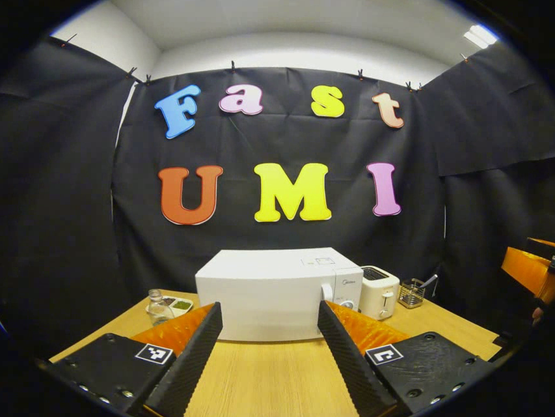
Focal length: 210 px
How far into the scene is the surface at (225, 343), counting from the camera in cm? Just the number. 44.0
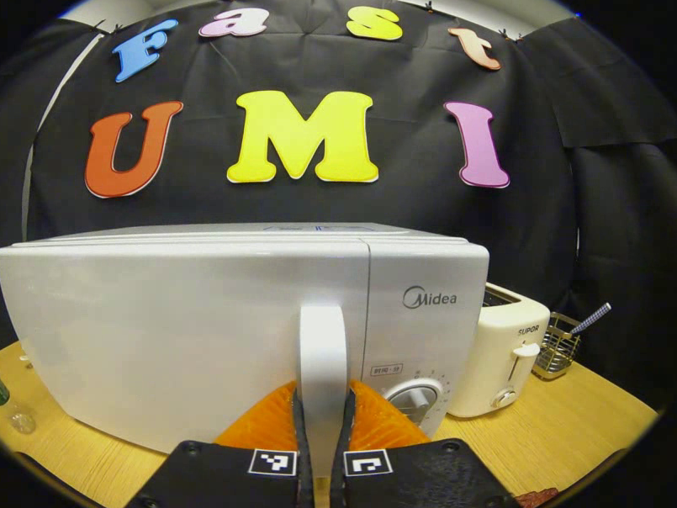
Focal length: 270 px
How far into the scene is the surface at (149, 166), counting from the camera in cm? Just the number. 49.6
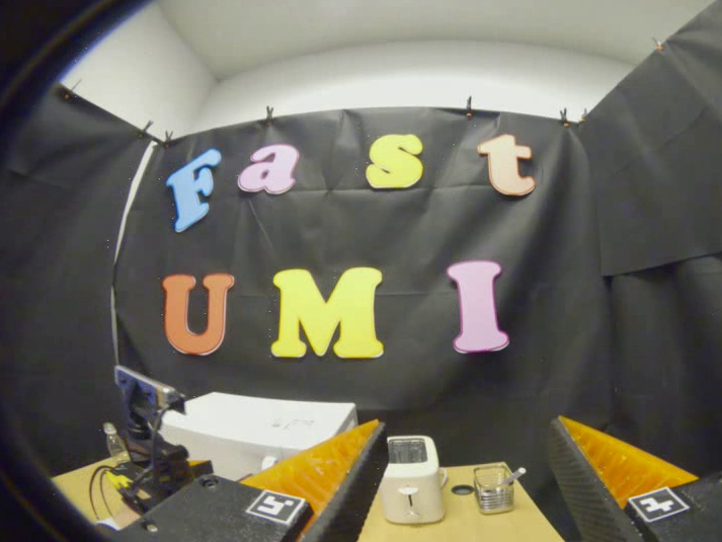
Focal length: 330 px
How far into the scene is the surface at (718, 411), counting from the camera in cm? Just the number. 29.6
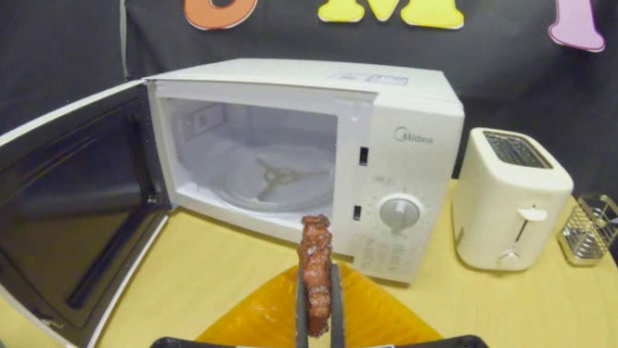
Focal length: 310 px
How far into the scene is the surface at (191, 81), counting from the camera in cm? Just the number. 35.8
